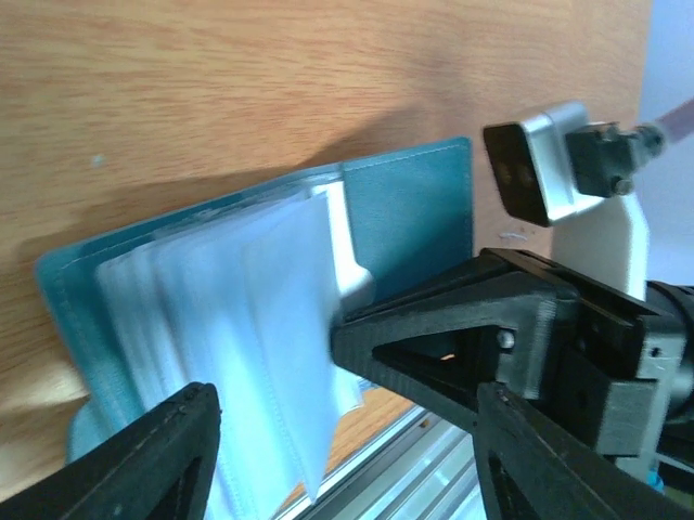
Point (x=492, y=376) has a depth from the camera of 15.1 cm.
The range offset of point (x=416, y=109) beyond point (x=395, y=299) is 3.1 cm.
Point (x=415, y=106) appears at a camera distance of 19.7 cm.
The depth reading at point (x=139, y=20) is 10.8 cm.
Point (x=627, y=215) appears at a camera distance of 14.5 cm.
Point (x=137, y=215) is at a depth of 11.5 cm.
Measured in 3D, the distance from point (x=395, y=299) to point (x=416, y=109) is 9.2 cm.
